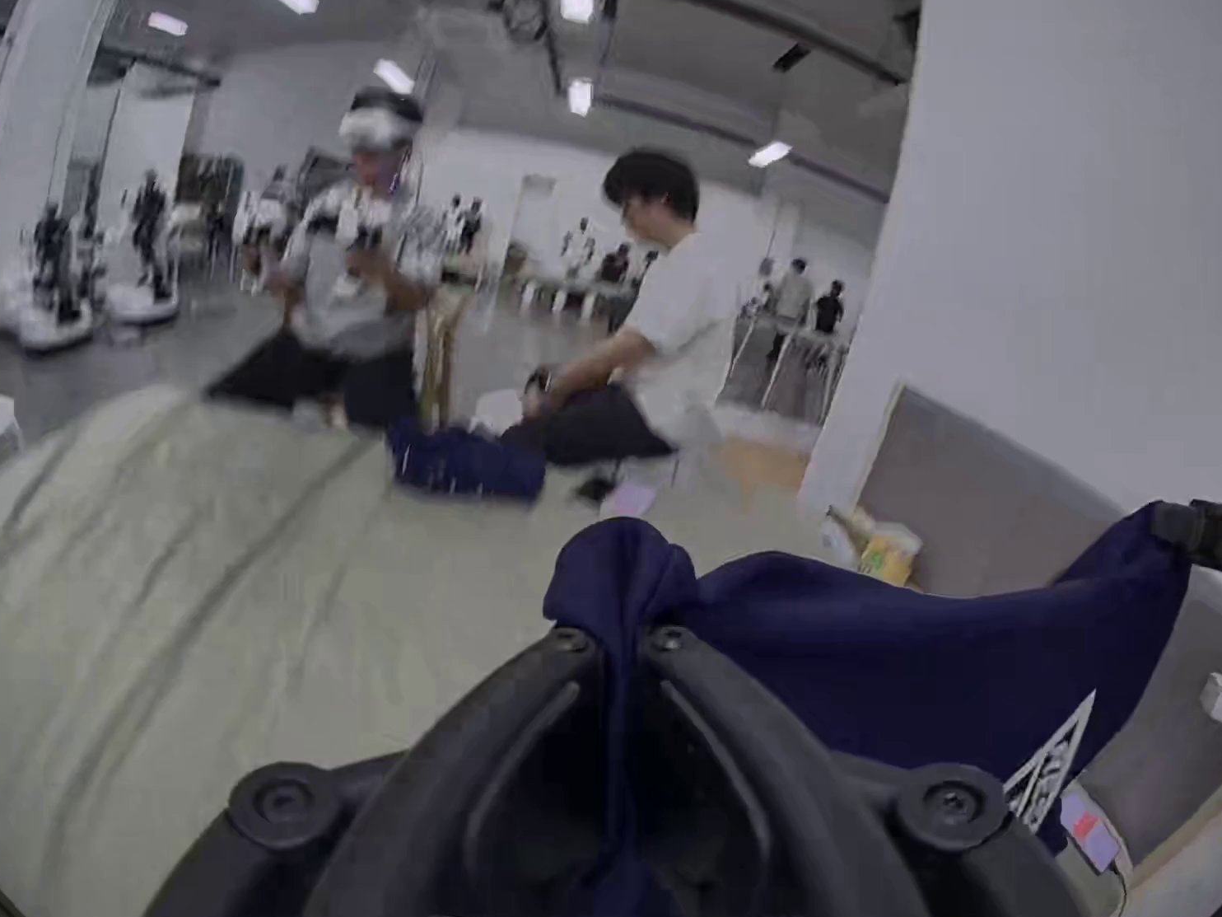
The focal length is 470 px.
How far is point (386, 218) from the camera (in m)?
1.093
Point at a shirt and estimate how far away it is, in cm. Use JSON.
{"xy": [683, 311], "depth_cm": 107.7}
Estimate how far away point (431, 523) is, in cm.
72.9
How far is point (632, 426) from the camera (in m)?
1.164
